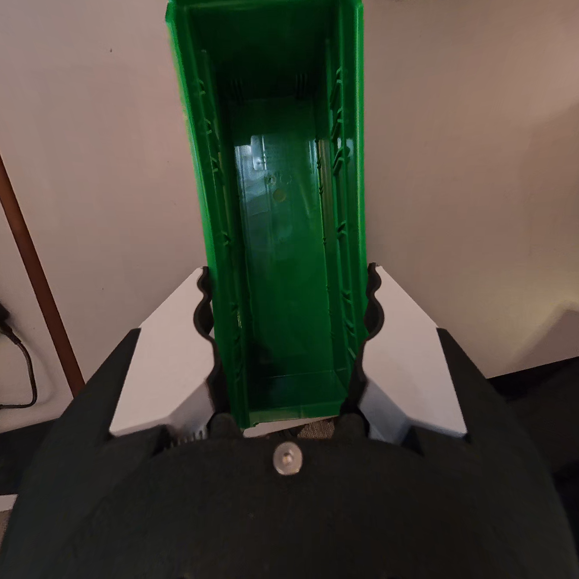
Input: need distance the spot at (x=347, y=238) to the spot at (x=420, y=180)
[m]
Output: Around 0.193 metres.
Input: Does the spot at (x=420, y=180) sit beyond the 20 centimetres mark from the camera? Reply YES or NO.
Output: YES.
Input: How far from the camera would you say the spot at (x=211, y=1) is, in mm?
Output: Around 140 millimetres.
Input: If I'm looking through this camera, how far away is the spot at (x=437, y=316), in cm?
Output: Around 30.2 centimetres.
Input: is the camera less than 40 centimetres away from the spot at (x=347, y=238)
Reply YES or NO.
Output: YES.
